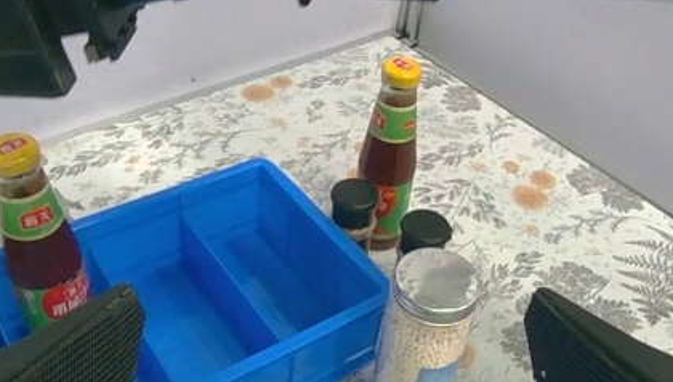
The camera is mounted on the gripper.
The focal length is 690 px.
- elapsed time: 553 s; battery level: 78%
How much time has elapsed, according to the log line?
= 553 s
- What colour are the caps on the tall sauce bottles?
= Yellow
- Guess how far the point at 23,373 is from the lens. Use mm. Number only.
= 94
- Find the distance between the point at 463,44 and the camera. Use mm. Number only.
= 1015
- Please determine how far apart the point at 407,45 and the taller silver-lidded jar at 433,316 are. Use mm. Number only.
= 687
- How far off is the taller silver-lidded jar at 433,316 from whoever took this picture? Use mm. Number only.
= 432
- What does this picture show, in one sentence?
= A blue divided bin sits on a floral-patterned surface with two yellow-capped sauce bottles, two black-lidded containers and a clear jar of pale grains, with dark gripper parts at the edges.
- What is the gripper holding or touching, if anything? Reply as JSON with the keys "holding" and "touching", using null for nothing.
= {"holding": null, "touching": null}
